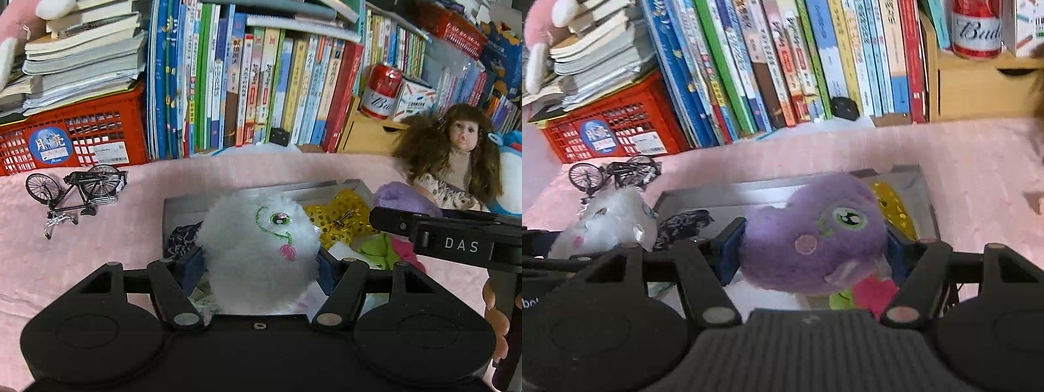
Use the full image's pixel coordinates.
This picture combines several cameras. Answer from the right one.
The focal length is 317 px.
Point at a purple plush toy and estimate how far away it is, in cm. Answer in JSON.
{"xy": [816, 234], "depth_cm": 11.4}
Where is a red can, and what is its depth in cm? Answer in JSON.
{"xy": [977, 10], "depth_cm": 29.8}
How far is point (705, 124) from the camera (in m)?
0.458
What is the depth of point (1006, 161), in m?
0.314
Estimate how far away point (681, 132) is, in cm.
47.3
